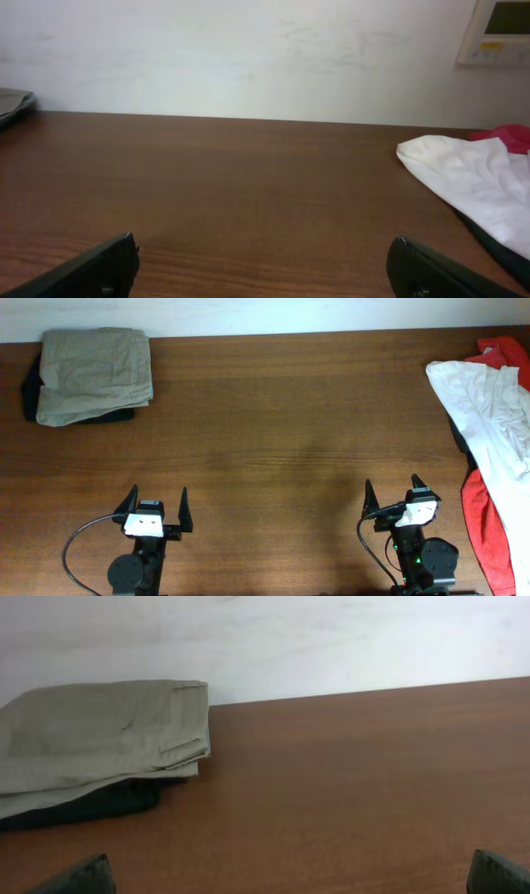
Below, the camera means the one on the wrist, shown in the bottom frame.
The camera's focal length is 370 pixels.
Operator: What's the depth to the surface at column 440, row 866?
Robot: I'd estimate 29.6 cm.
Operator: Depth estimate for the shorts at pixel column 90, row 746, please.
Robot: It's 43.5 cm away.
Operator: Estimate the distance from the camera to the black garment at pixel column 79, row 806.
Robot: Looks like 40.3 cm.
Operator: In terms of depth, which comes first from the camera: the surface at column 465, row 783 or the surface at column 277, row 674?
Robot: The surface at column 465, row 783.
